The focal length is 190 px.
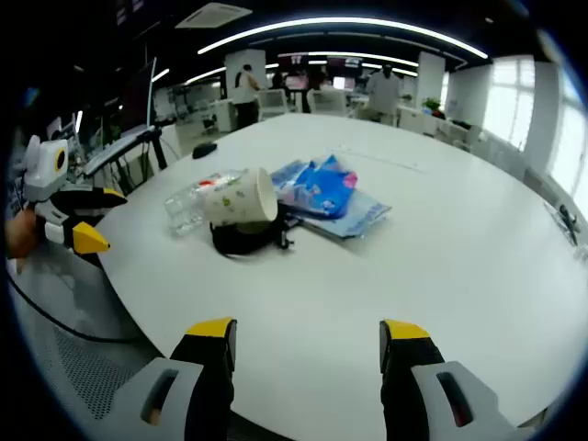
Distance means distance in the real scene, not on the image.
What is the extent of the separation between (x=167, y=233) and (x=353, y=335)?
312mm

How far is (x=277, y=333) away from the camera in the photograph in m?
0.167

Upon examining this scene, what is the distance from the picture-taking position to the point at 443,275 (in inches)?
8.12

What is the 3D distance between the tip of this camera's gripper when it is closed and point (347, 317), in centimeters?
6.9

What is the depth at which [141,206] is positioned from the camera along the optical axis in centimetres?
33.9

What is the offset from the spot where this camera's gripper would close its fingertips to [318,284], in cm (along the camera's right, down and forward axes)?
(0.5, 0.5, 8.1)

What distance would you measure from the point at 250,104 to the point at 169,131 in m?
1.736

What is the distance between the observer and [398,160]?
1.588 ft

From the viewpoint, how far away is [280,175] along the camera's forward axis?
0.352m

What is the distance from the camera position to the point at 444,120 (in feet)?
6.996

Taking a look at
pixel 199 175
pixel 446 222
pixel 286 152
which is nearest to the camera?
pixel 446 222

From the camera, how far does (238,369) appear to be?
136mm

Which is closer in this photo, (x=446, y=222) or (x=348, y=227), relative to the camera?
(x=348, y=227)

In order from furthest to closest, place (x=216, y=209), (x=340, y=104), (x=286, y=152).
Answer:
(x=340, y=104)
(x=286, y=152)
(x=216, y=209)

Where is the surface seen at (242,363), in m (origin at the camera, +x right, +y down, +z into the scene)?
(-0.057, 0.123, 0.142)

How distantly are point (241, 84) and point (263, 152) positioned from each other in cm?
303.8

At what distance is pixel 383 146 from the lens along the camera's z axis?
0.568m

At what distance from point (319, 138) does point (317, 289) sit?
55.5cm

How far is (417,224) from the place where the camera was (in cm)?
28.2

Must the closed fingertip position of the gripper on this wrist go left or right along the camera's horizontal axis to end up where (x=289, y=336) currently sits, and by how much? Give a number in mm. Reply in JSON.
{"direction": "left", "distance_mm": 24}

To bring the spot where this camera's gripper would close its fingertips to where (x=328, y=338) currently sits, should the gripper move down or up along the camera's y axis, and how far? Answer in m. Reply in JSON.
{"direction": "down", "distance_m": 0.048}

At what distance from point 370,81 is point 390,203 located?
2.693 meters

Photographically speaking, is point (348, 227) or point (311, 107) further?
point (311, 107)

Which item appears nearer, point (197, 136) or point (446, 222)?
point (446, 222)

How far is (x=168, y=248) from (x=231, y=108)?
3.874 meters

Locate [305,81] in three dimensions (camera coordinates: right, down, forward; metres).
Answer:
(0.031, -2.655, 2.734)

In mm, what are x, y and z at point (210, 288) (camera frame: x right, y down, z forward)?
(-108, 68, 202)
